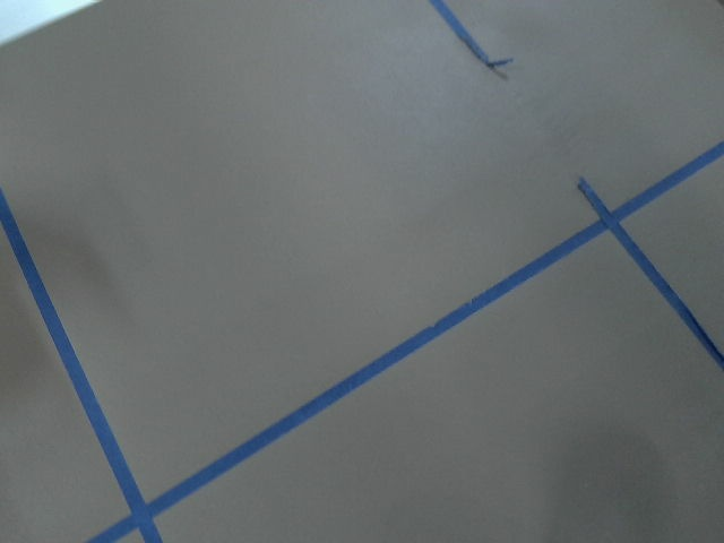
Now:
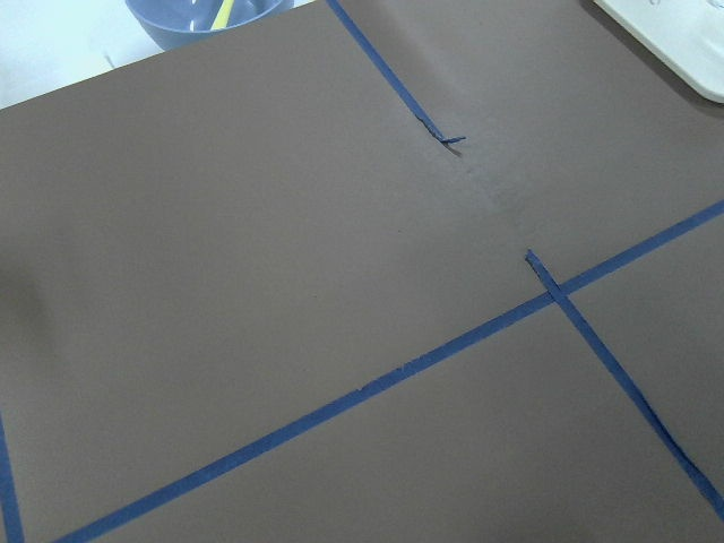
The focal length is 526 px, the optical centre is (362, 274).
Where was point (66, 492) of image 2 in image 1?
[168, 444]
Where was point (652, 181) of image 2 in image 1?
[694, 100]
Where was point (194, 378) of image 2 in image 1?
[271, 326]
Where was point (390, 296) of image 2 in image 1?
[452, 233]
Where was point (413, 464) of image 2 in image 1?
[490, 391]
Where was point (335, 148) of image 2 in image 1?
[376, 75]
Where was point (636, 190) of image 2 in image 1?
[679, 110]
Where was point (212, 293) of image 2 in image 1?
[274, 240]
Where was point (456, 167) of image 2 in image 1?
[503, 92]
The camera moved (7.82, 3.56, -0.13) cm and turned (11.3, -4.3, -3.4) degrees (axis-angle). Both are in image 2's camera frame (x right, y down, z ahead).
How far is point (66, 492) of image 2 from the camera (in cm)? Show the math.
Match in image 1: (168, 444)
Lens distortion: small
Corrected for the turn = (168, 444) rotated by (-11.3, 4.3, 3.4) degrees = (184, 550)
Disparity in x = 184 - 66 = 118 px
Pixels from centre = 184 - 362 = -178 px
Depth = (focal length * move right - pixels from centre * move ahead) / disparity = (526 * 7.82 - (-178) * (-0.13)) / 118 = (4113.32 - 23.14) / 118 = 4090.18 / 118 = 34.7 cm
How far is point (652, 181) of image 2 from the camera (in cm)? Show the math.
Match in image 1: (694, 100)
Lens distortion: small
Corrected for the turn = (694, 100) rotated by (-11.3, 4.3, 3.4) degrees = (743, 224)
Disparity in x = 743 - 652 = 91 px
Pixels from centre = 743 - 362 = 381 px
Depth = (focal length * move right - pixels from centre * move ahead) / disparity = (526 * 7.82 - 381 * (-0.13)) / 91 = (4113.32 - (-49.53)) / 91 = 4162.85 / 91 = 45.7 cm
